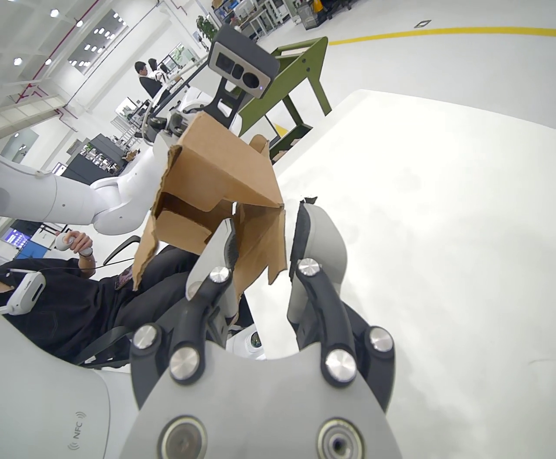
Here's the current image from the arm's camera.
Query: When you look at this photo, can you tell me which of the two, the point at (283, 124) or the carton at (217, 174), is positioned farther away from the camera that took it?
Result: the point at (283, 124)
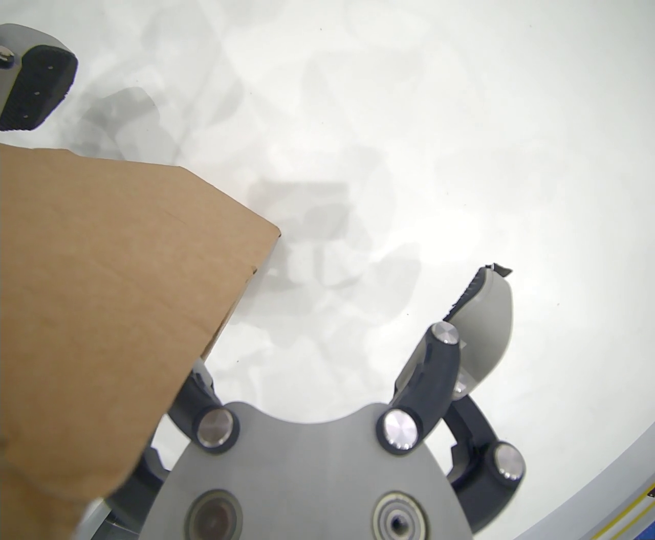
Query: When you look at this photo, can you tell me which of the two, the point at (300, 389) or the point at (407, 389), is positioned farther away from the camera that took it?
Result: the point at (300, 389)
